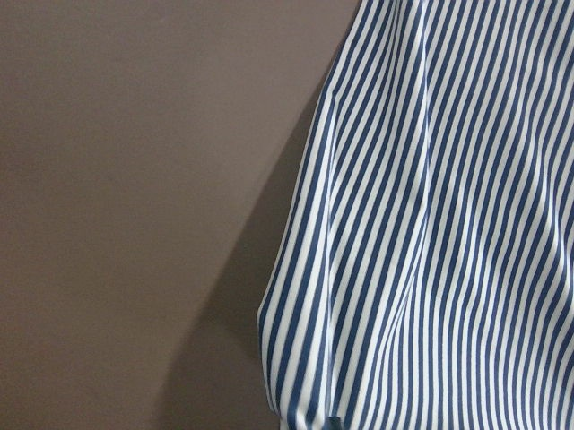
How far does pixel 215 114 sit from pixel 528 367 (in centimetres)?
22.1

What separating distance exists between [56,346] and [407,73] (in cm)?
23.8

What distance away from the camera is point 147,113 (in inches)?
8.94

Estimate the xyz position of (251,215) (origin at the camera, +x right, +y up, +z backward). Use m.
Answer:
(-0.019, 0.001, -0.225)

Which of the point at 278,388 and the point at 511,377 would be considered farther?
the point at 511,377

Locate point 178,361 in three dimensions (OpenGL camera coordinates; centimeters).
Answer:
(-5.7, -7.5, -21.6)

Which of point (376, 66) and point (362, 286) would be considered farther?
point (376, 66)

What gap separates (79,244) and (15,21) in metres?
0.129

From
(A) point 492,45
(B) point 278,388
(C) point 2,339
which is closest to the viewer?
(B) point 278,388

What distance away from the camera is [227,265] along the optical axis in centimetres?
22.2

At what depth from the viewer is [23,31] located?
22.7cm

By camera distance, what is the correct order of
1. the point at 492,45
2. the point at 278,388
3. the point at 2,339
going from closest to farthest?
1. the point at 278,388
2. the point at 2,339
3. the point at 492,45

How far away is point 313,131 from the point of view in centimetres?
22.9

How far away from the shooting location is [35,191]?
220 mm

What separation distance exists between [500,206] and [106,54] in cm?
23.4

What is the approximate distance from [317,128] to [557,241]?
0.483 ft

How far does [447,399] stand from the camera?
0.721 ft

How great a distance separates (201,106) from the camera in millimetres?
229

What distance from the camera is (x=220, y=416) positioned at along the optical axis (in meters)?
0.215

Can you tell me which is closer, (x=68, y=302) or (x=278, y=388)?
(x=278, y=388)

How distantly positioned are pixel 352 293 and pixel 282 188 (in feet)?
0.219

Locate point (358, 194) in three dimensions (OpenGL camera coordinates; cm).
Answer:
(3.9, 1.2, -22.7)

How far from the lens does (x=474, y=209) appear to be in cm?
23.3
